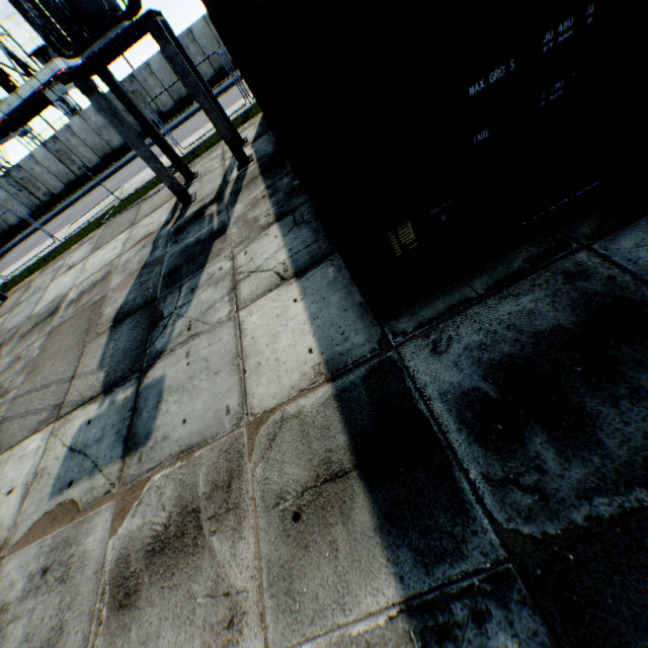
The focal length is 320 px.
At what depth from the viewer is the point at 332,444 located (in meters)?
3.12

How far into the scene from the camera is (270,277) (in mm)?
5367

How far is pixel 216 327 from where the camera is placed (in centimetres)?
525

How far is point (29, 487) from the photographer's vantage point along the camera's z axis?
5.02 meters

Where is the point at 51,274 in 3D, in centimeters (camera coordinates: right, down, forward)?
(-1088, -196, 1292)

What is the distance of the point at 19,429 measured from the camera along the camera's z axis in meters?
6.32

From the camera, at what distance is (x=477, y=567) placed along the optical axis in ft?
7.03

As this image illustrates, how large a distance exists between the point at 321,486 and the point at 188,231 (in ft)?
25.2

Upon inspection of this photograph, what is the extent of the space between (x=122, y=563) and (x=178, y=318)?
3.73 meters

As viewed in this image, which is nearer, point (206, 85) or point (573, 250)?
point (573, 250)

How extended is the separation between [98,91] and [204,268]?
18.1 ft

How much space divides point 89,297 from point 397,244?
9.43 metres

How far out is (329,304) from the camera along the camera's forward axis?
4.32m

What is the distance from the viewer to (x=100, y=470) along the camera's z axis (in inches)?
177

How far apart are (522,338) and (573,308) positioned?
496mm

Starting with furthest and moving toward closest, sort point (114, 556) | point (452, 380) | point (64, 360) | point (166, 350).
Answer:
point (64, 360), point (166, 350), point (114, 556), point (452, 380)

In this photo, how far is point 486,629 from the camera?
1.96 m

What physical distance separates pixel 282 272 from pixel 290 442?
2.85 m

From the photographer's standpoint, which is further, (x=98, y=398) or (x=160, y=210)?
(x=160, y=210)

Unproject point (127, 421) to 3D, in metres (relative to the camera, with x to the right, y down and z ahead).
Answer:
(-2.96, 1.47, 4.86)

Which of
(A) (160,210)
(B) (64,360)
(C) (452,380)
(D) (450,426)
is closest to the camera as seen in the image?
(D) (450,426)

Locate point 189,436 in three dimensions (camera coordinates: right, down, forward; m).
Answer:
(-1.69, 1.42, 4.07)

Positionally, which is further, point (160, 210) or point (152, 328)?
point (160, 210)
